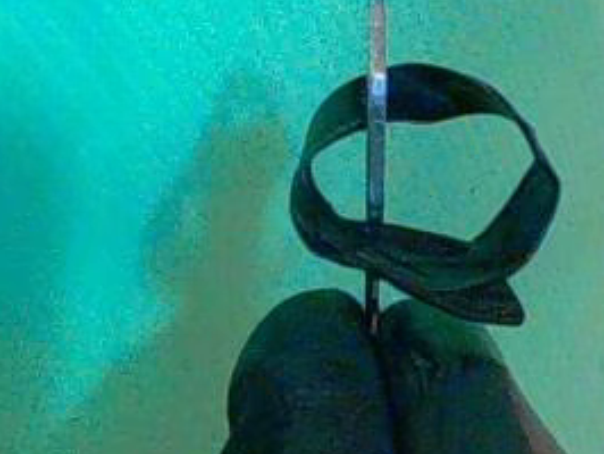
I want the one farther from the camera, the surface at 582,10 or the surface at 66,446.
The surface at 582,10.
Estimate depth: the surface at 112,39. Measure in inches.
Around 4.4 inches.
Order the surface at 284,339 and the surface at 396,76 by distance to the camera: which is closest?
The surface at 284,339.
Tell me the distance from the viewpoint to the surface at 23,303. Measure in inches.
Around 4.6 inches.
